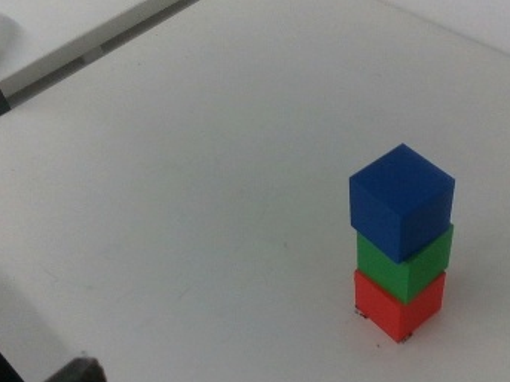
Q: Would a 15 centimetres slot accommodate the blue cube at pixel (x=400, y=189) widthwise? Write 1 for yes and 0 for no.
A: 1
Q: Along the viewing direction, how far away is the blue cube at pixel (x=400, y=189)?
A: 43.0 centimetres.
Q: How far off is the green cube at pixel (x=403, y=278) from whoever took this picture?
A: 46.7 centimetres.
